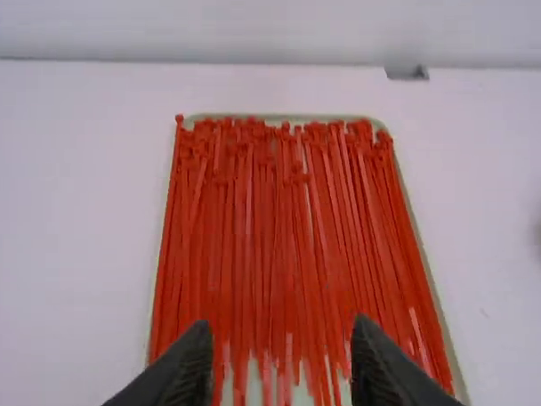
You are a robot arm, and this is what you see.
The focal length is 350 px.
point [181, 257] z distance from camera:
33.0 cm
depth at point [499, 200]:
39.6 cm
lens-to-point [324, 401] distance:
27.4 cm
point [254, 80] depth:
49.3 cm
camera depth of point [122, 28]:
48.1 cm
